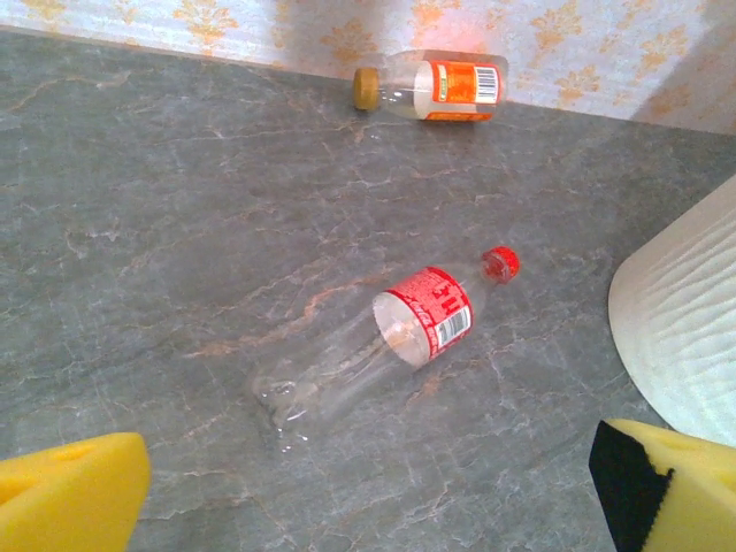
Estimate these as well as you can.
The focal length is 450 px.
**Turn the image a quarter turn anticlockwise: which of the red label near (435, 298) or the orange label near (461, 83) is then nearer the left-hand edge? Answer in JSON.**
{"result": "the orange label"}

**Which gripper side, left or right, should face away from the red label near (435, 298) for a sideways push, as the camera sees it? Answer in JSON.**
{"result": "left"}

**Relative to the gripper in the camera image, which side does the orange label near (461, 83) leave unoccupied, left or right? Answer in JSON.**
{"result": "left"}

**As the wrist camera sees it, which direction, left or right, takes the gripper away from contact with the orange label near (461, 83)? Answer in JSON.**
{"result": "left"}

